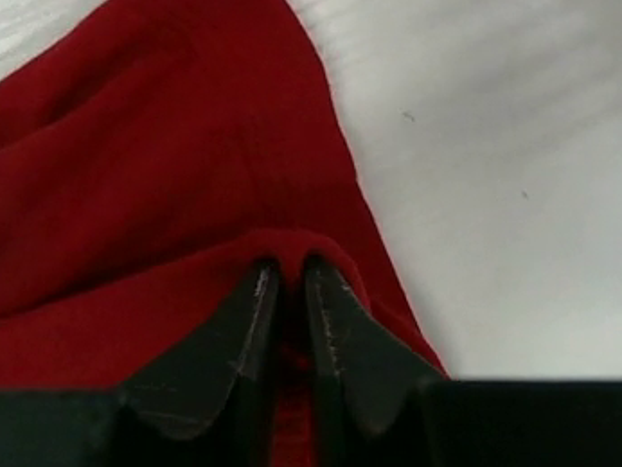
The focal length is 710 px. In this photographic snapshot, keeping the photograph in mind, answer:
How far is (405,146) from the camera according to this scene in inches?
7.09

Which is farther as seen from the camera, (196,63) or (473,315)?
(473,315)

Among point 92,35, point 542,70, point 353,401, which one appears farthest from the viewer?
point 542,70

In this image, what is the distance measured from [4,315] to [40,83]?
0.175 ft

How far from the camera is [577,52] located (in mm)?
181

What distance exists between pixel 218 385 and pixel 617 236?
0.497 feet

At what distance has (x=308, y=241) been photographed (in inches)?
6.51

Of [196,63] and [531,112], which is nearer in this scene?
[196,63]

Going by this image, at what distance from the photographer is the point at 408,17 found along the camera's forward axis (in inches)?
6.72

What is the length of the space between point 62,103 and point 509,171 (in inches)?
4.46

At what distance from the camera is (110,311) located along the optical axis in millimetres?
162

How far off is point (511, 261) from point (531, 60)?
5.4 cm

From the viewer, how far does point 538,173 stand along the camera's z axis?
0.620ft

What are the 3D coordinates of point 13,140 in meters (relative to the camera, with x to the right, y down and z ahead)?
(-0.065, -0.020, 0.151)

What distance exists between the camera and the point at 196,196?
15.9 cm

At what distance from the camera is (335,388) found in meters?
0.082

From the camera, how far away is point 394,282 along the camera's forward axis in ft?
0.595

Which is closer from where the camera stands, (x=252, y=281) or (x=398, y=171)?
(x=252, y=281)

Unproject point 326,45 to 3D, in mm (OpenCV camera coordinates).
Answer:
(4, -46, 169)

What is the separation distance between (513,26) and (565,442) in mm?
161

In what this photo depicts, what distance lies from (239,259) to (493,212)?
0.232ft

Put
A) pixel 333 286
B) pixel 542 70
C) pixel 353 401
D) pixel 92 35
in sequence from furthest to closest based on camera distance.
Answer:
pixel 542 70 → pixel 92 35 → pixel 333 286 → pixel 353 401

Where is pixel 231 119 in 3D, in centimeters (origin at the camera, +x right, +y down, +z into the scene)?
(-1.8, -2.6, 15.8)
